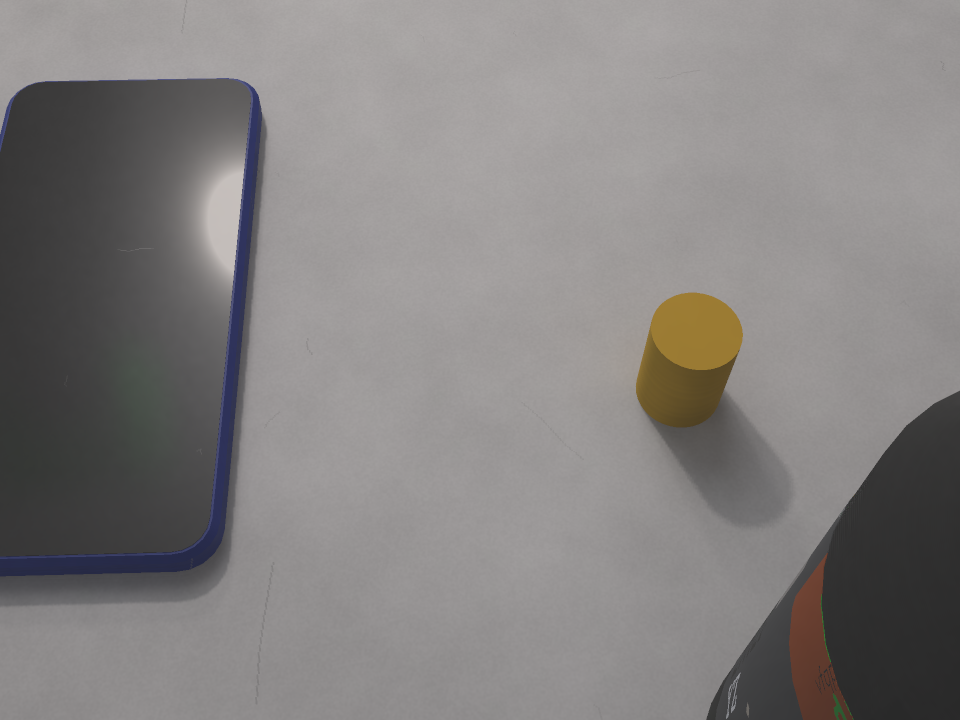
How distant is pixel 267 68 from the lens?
33.0 cm

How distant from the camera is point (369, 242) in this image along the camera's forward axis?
0.979 feet

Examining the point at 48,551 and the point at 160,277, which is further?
the point at 160,277

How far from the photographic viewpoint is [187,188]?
297 mm

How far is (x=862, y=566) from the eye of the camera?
13.8cm

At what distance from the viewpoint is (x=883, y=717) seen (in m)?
0.136

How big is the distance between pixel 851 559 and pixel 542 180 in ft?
0.610

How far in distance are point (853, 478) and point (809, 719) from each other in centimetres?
11.5

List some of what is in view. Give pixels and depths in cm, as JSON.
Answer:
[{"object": "cap", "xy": [688, 359], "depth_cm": 24.9}]

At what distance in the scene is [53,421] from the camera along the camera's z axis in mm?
262

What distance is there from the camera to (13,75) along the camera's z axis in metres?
0.328

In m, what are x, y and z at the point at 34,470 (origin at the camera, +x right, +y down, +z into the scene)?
(-0.100, 0.025, 0.255)

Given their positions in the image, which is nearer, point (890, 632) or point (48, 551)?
point (890, 632)

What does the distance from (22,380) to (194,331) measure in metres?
0.041

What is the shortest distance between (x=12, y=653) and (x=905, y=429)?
0.189 meters

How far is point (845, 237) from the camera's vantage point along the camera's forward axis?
300 millimetres

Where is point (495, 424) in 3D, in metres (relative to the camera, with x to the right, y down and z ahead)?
(0.004, 0.015, 0.271)

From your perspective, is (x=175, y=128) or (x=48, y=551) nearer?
(x=48, y=551)
